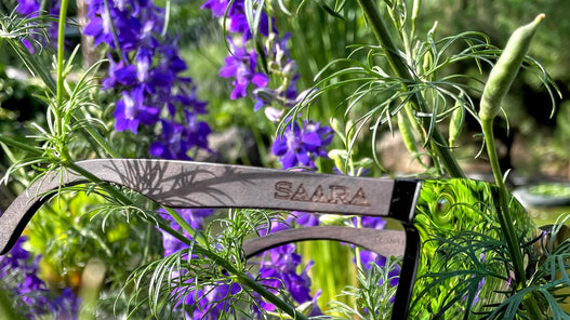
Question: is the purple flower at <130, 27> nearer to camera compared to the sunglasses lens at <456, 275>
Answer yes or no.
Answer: No.

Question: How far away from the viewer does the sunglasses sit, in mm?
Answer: 333

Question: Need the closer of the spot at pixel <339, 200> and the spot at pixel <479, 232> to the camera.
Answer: spot at pixel <339, 200>

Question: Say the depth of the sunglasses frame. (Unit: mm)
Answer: 293

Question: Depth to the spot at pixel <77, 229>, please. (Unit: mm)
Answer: 648

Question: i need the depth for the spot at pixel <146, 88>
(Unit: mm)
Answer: 576

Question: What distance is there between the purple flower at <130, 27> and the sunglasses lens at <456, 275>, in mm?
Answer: 291

